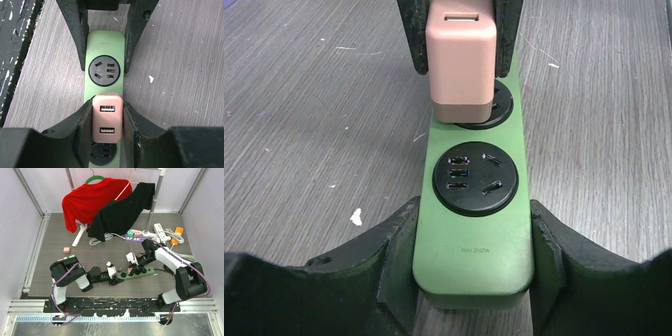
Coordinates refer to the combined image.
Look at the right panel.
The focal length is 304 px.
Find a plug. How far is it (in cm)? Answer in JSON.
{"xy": [460, 63], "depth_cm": 11.2}
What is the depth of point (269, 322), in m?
0.045
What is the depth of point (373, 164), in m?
0.191
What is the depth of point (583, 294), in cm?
6.7
